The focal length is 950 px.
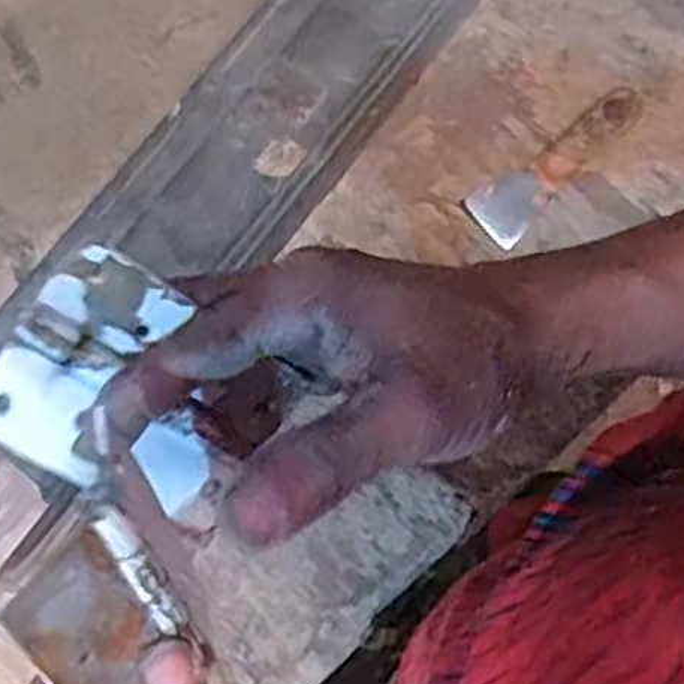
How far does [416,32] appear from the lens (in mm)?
645

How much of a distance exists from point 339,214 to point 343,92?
0.086 meters

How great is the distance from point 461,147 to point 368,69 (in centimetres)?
9.5

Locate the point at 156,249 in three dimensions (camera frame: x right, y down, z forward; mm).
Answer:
(-115, -57, 591)

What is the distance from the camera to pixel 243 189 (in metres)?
0.617

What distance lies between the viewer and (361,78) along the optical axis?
0.626 m

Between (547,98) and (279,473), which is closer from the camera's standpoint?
(279,473)

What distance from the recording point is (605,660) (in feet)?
1.035

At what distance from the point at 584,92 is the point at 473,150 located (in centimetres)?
9.3

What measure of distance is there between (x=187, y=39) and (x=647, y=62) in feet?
1.113

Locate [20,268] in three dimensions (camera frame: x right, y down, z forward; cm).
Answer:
(-22.2, -5.1, 66.1)

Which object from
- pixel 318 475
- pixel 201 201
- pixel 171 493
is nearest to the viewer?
pixel 318 475

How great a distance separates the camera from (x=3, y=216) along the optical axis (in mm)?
671

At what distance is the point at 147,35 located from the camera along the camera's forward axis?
71.0 cm

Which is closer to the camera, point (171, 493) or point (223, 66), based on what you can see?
point (171, 493)

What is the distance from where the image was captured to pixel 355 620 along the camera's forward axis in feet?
1.994

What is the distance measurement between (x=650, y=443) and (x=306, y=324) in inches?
7.17

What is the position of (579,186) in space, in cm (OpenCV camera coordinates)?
(16.5, -10.8, 65.7)

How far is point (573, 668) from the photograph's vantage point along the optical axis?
1.081ft

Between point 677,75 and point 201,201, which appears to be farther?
point 677,75

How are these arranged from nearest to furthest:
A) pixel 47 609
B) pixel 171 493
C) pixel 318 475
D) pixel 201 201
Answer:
pixel 47 609 < pixel 318 475 < pixel 171 493 < pixel 201 201

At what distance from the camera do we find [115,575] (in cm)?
25.7

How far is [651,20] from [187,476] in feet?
1.759
